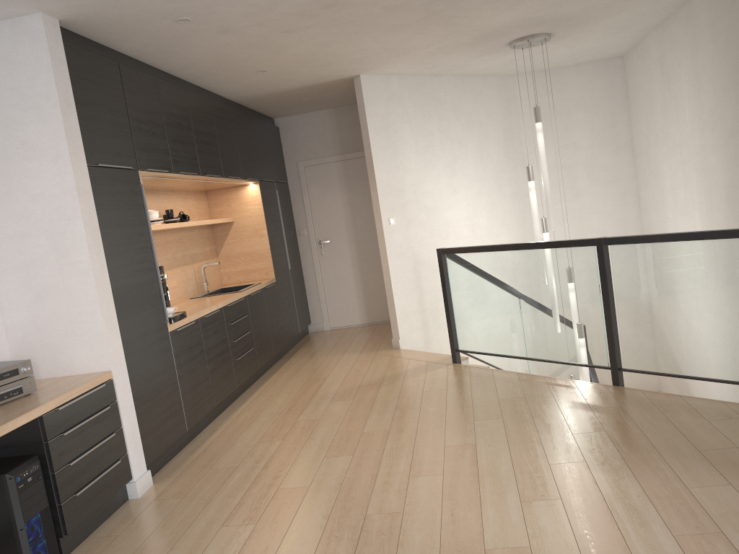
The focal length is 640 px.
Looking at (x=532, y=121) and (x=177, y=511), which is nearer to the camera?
(x=177, y=511)

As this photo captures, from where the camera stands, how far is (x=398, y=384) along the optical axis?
513cm

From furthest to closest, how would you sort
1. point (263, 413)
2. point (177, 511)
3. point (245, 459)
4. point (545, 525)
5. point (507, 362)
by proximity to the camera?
point (507, 362)
point (263, 413)
point (245, 459)
point (177, 511)
point (545, 525)

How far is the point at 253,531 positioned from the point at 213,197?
14.7 feet

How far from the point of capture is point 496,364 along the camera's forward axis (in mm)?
5836

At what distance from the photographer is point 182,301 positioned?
5.90 m

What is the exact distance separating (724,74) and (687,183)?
50.0 inches

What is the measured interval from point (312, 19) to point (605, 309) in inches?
107

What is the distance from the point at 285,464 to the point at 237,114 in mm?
3835

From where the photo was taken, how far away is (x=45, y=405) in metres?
2.99

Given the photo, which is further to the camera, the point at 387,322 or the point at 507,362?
the point at 387,322

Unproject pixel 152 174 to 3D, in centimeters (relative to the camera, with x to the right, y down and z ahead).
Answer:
(-149, -70, 439)

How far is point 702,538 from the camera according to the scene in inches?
95.0

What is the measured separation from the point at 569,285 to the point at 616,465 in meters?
1.61

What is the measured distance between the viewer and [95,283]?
11.6 ft

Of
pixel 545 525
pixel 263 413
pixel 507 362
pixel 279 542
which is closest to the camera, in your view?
pixel 545 525

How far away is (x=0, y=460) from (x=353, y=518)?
65.5 inches

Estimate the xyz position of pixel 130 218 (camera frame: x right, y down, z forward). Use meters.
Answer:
(-1.49, -0.37, 4.00)

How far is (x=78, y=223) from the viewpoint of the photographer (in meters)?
3.49

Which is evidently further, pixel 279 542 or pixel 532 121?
pixel 532 121

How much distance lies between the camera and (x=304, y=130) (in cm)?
785

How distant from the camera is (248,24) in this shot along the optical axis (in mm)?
4109

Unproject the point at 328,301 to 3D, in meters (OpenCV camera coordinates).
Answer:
(-0.52, 0.31, 8.08)
